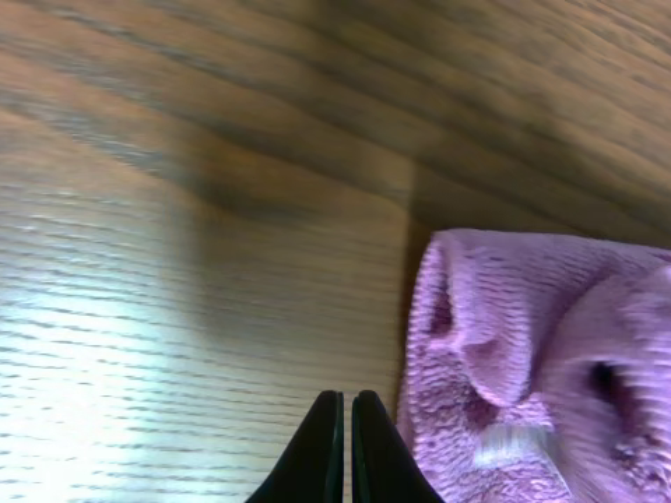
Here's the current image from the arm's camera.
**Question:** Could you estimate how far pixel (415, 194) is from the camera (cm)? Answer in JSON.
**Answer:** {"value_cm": 15.0}

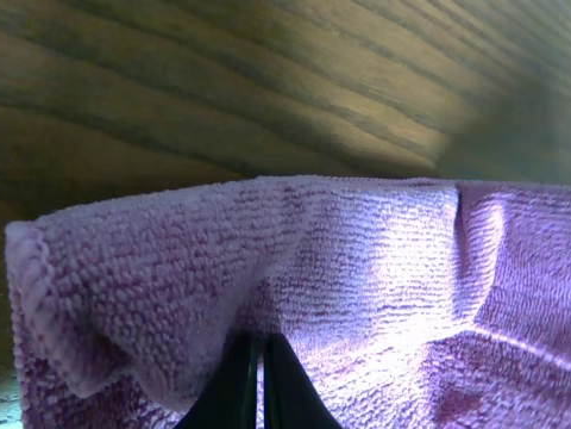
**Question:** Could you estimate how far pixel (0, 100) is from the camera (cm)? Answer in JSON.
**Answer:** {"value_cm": 7.5}

